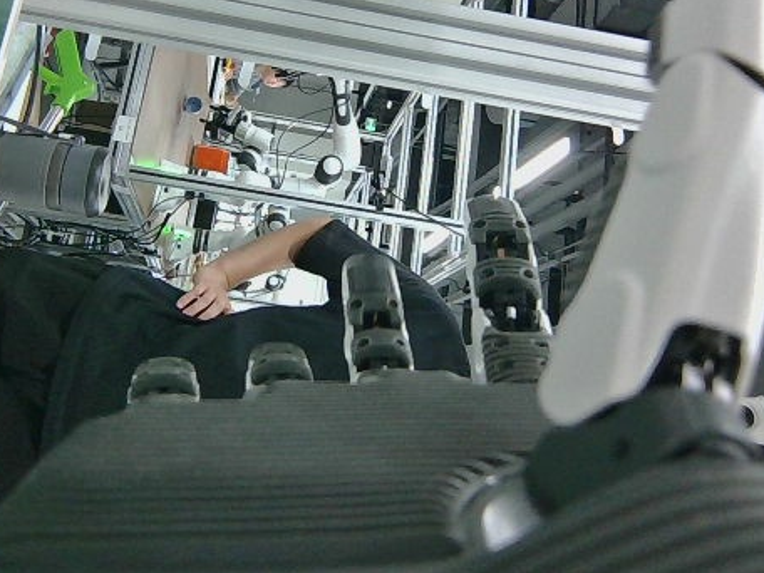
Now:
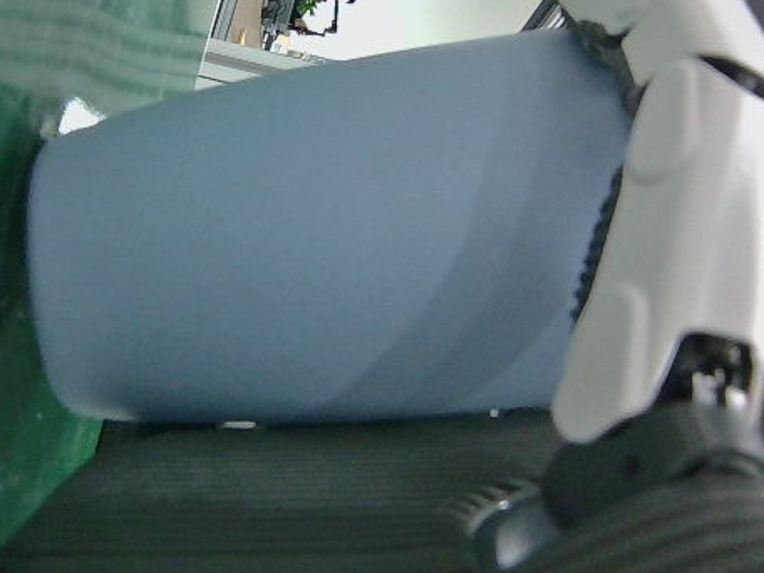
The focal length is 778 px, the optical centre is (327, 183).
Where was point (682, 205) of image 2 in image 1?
moved
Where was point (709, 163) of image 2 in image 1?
moved
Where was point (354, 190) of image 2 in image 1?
moved
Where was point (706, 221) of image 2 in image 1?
moved
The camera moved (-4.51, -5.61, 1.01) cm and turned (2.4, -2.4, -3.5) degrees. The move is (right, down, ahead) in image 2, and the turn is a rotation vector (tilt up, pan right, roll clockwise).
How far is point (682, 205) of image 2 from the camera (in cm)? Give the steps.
Same point in image 1: it moved, so can't triangulate
Depth ≈ 9.8 cm
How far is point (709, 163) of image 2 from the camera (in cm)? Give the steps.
Same point in image 1: it moved, so can't triangulate
Depth ≈ 9.9 cm
